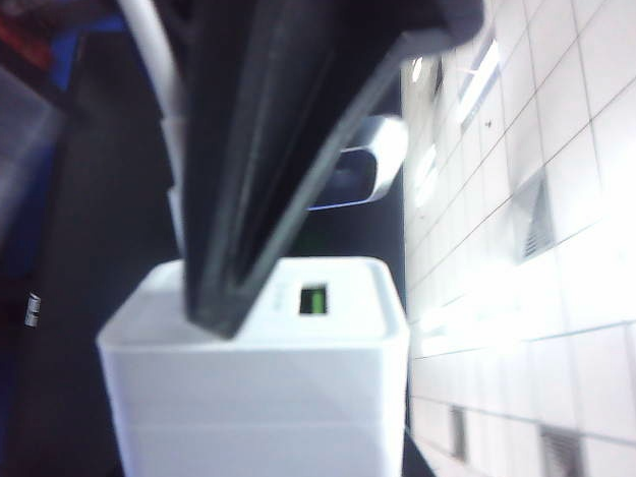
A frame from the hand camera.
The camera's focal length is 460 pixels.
The picture puts point x=189, y=301 at a depth of 73mm.
Going straight from the charger block near x=256, y=402 to point x=97, y=322 covers 438mm.
The straight-line distance between point x=189, y=301 and point x=209, y=254 is 8mm.
Measured in 3D, the distance from point x=316, y=124 to point x=241, y=437 is 52mm.
